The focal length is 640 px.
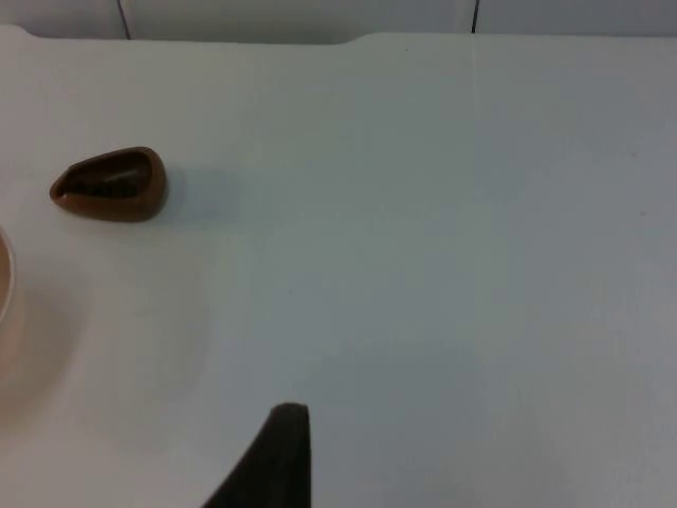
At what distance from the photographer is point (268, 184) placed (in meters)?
0.575

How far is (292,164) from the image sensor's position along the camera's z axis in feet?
1.945

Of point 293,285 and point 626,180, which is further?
point 626,180

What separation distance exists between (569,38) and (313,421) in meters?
0.536

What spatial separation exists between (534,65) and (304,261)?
0.359 metres

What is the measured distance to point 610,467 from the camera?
0.399m

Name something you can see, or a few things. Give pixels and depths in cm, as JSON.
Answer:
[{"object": "cup", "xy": [109, 185], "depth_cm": 56.1}, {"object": "table", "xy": [444, 233], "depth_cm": 53.1}]

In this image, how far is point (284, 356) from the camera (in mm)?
457

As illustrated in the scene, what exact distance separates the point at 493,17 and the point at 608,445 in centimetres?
49.4

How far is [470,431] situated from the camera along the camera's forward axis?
0.416m

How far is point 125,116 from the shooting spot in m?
0.644

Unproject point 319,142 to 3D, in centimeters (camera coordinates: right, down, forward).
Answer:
(-1.6, -12.4, 61.2)

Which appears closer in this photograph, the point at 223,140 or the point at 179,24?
the point at 223,140

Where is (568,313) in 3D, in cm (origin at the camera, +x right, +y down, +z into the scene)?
(16.9, 3.0, 47.5)

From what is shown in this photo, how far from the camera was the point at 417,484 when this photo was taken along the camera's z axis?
15.55 inches

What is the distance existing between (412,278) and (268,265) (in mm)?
115

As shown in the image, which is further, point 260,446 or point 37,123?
point 37,123

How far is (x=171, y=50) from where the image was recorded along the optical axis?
0.723 metres
